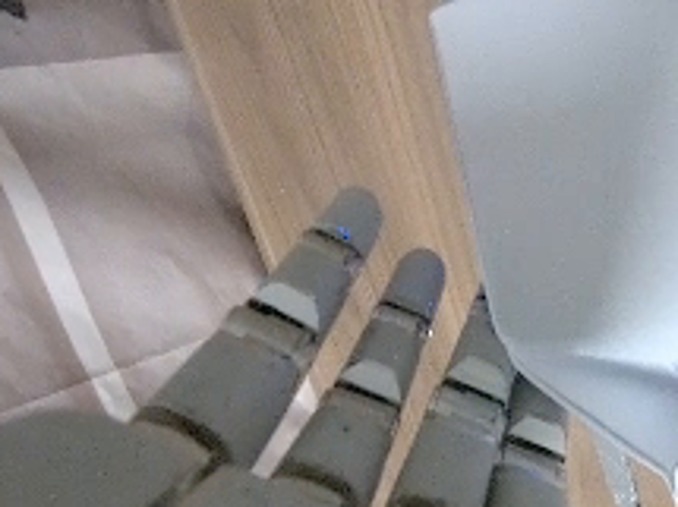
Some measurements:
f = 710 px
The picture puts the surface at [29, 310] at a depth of 0.484 m.
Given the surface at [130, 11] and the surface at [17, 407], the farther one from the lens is the surface at [130, 11].
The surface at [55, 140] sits 0.515 m from the camera.
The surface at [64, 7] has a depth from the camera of 0.538 m.
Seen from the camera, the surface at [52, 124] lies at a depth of 0.517 m.
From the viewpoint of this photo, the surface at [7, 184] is 0.494 m away.
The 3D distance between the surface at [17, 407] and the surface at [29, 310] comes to 0.055 m.
